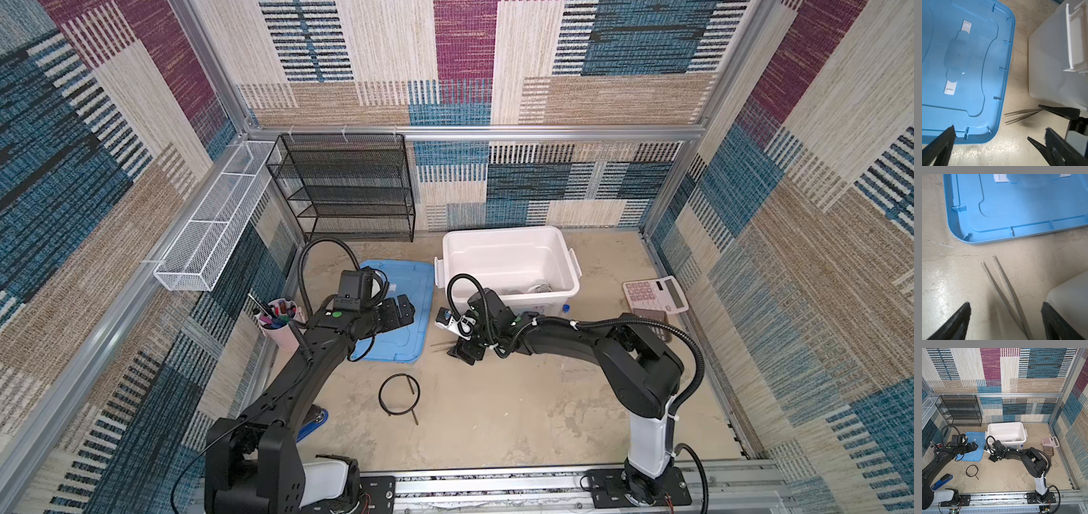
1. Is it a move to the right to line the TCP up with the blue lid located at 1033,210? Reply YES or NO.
YES
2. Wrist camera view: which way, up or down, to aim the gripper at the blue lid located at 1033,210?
up
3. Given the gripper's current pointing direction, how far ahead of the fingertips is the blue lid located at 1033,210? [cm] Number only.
12.5
